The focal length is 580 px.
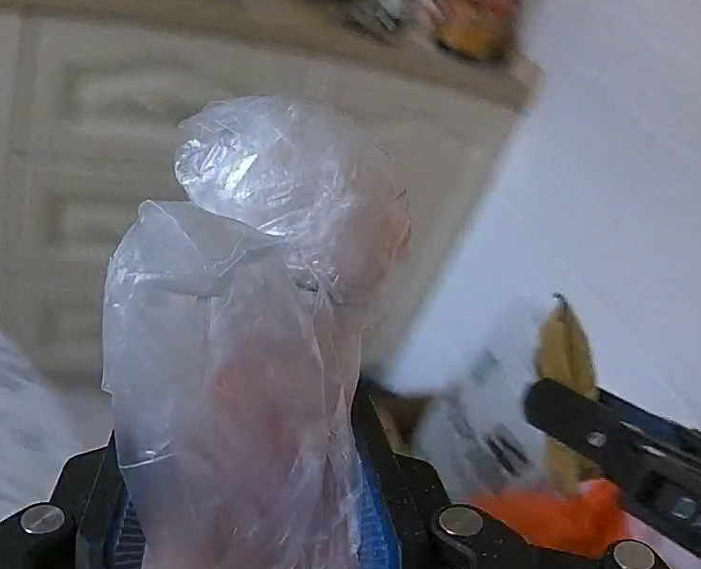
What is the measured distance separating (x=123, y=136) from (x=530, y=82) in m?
0.666

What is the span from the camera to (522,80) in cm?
89.3

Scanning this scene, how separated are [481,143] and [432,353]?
1.434 ft

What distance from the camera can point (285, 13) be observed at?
74.3cm

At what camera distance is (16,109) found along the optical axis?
0.653 metres

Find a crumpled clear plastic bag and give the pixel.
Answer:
(244, 353)

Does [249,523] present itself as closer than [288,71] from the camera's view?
Yes

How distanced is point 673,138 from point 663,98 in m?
0.061

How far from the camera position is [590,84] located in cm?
88.1

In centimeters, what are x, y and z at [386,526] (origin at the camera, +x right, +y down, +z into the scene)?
(0.6, 3.5, 8.3)

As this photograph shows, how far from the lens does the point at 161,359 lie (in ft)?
0.293

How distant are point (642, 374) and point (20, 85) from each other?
3.035 feet

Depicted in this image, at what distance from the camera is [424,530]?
0.081 meters

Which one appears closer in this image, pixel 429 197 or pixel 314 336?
pixel 314 336

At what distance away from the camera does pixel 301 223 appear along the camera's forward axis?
0.102 metres

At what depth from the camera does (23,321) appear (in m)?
0.872

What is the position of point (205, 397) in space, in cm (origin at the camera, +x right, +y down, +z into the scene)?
(-2.2, 1.7, 8.9)
